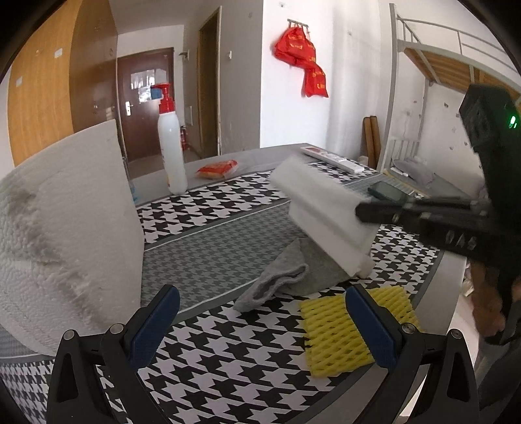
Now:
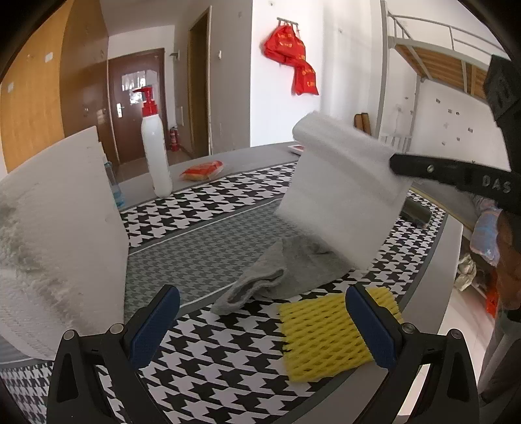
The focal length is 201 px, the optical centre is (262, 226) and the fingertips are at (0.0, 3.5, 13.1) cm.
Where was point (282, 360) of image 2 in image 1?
[303, 355]
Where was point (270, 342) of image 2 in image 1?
[291, 338]
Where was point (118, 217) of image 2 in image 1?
[135, 212]
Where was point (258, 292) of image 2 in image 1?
[280, 289]
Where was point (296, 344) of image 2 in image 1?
[318, 339]
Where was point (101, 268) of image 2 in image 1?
[120, 263]
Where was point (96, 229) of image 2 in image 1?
[116, 223]
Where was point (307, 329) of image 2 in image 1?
[328, 325]
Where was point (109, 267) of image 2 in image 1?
[128, 262]
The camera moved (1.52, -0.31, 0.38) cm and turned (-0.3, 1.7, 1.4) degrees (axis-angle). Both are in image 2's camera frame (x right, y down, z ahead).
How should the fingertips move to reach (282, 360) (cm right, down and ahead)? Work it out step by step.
Match in image 1: (303, 355)
Lens distortion: too large to triangulate
Depth by eye ~ 13.0 cm
Right of the camera ~ 1.5 cm
Down from the camera ~ 10.3 cm
From the fingertips = (right, down, depth) - fingertips = (1.5, 10.3, 13.0) - (0.0, 3.5, 13.1) = (1.5, 6.8, -0.1) cm
Between the fingers? no
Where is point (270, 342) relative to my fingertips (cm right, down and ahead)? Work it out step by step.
Match in image 1: (291, 338)
Lens distortion: too large to triangulate
Depth by eye ~ 14.2 cm
Right of the camera ~ 0.7 cm
Down from the camera ~ 9.3 cm
From the fingertips = (right, down, depth) - fingertips = (0.7, 9.3, 14.2) - (0.0, 3.5, 13.1) = (0.7, 5.8, 1.1) cm
Between the fingers? no
